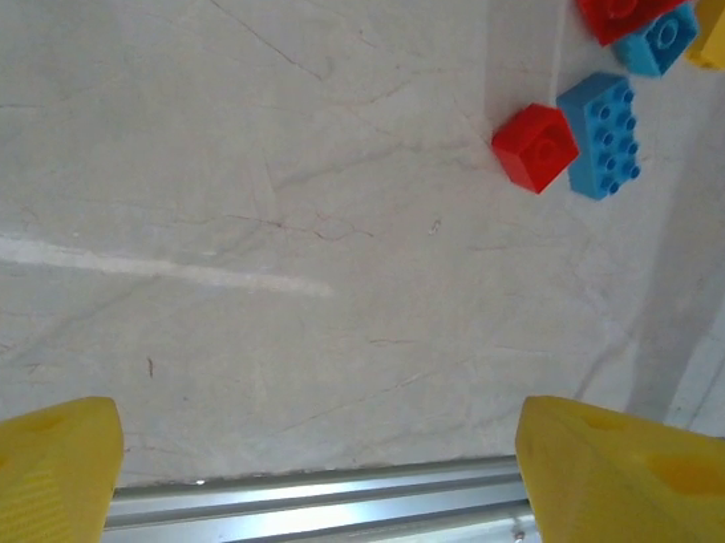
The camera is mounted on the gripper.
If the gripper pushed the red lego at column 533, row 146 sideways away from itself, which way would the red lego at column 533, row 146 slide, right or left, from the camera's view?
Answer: right
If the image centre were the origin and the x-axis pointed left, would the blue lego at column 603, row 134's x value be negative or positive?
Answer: negative
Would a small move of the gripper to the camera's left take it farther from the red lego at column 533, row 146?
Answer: yes
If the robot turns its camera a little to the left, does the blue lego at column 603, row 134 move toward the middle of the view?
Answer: no
